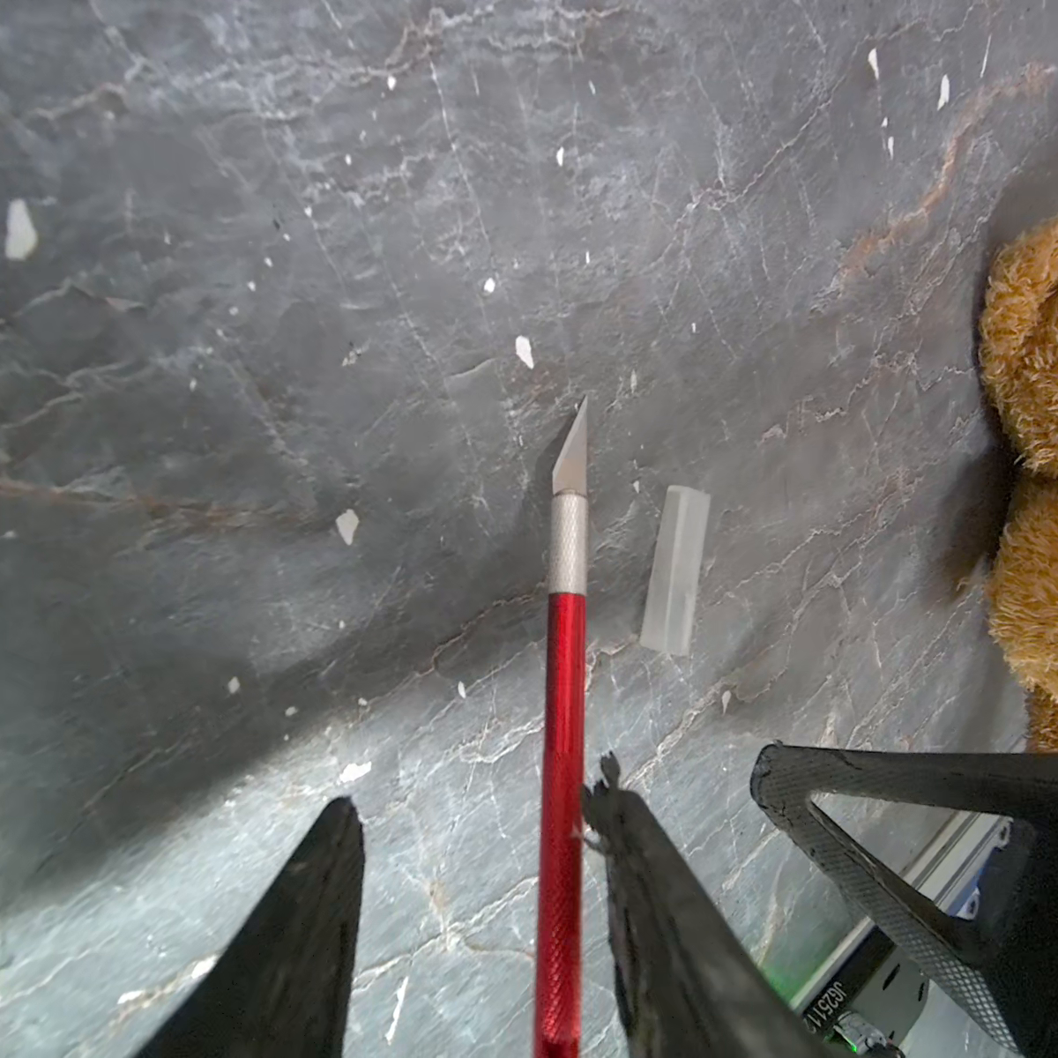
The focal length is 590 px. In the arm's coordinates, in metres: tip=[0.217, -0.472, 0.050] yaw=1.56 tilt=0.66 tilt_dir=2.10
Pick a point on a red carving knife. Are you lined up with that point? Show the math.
Red carving knife: at (569, 509)
Going straight down, the gripper lands at: (484, 841)
Error right in the image ≈ 0.041 m
Error up in the image ≈ 0.044 m
Image right, in the arm's axes = (cos(yaw), sin(yaw)) = (cos(1.56), sin(1.56)) = (0.011, 1.000)
Image up, in the arm's axes = (-sin(yaw), cos(yaw)) = (-1.000, 0.011)
Move = error right × image right + error up × image up = 0.041 × (0.011, 1.000) + 0.044 × (-1.000, 0.011) = (-0.044, 0.041) m
Goal = tip + move = (0.217, -0.472) + (-0.044, 0.041) = (0.173, -0.431) m
Length of the move = √((-0.044)² + 0.041²) = 0.060 m
Lined up (within 0.02 m)? 0.060 ≥ 0.02, so no
